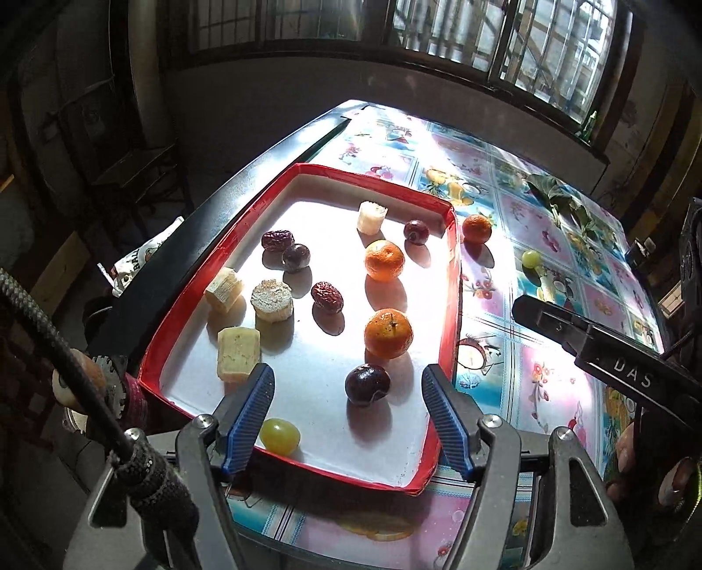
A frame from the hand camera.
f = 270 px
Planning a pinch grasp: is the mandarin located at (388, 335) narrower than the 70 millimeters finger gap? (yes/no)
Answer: Yes
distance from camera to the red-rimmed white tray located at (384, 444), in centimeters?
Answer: 16.5 centimeters
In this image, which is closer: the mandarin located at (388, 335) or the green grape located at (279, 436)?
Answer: The green grape
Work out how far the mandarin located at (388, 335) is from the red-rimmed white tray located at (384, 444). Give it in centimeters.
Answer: 7.7 centimeters
